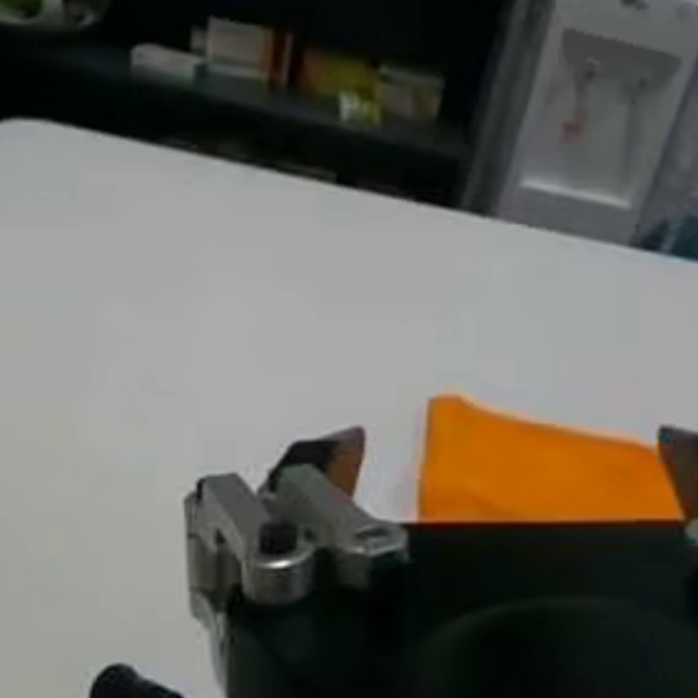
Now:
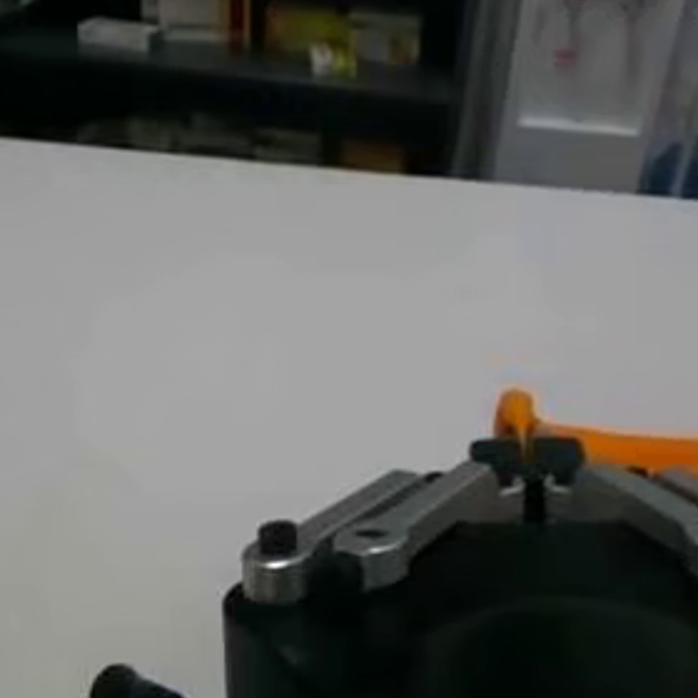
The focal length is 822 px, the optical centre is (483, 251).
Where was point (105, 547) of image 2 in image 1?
[187, 417]
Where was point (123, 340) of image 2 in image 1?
[198, 291]
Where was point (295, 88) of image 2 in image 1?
[322, 128]
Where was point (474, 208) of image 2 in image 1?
[469, 236]
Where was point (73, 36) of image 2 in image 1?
[126, 58]
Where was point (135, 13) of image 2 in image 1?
[185, 44]
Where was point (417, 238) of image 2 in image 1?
[421, 251]
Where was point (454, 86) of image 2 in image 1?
[467, 143]
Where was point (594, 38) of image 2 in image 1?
[598, 116]
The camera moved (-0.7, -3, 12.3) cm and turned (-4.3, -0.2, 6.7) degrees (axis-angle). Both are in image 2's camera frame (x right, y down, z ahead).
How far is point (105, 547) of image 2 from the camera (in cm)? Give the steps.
In image 1: (187, 417)
Lens distortion: small
Corrected for the turn = (187, 417) rotated by (4.3, 0.2, -6.7) degrees = (212, 386)
Shift in y = 386 - 547 = -161 px
Pixels from centre = 386 - 251 = 135 px
Depth = (focal length × move down - pixels from centre × move ahead) / shift = (822 × (-3) - 135 × 12.3) / (-161) = (-2466 - 1660.5) / (-161) = -4126.5 / (-161) = 25.6 cm
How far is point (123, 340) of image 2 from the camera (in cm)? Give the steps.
In image 1: (198, 291)
Lens distortion: small
Corrected for the turn = (198, 291) rotated by (4.3, 0.2, -6.7) degrees = (205, 262)
Shift in x = 205 - 123 = 82 px
Pixels from centre = 205 - 483 = -278 px
Depth = (focal length × move right - pixels from centre × move ahead) / shift = (822 × (-0.7) - (-278) × 12.3) / 82 = (-575.4 - (-3419.4)) / 82 = 2844 / 82 = 34.7 cm
